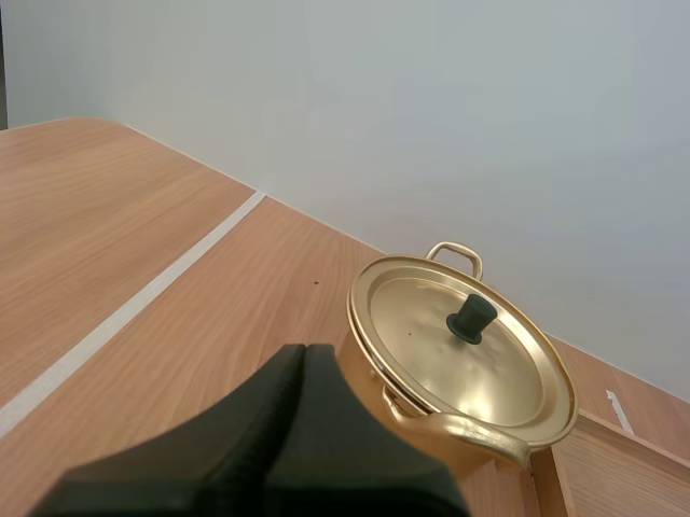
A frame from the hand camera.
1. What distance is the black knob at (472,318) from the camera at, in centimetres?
27.3cm
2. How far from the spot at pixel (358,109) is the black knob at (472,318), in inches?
10.1in
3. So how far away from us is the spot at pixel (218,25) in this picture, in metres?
0.413m
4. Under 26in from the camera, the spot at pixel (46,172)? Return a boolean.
true
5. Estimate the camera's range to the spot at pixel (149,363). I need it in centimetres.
25.4cm
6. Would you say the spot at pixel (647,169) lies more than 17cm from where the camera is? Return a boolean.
true
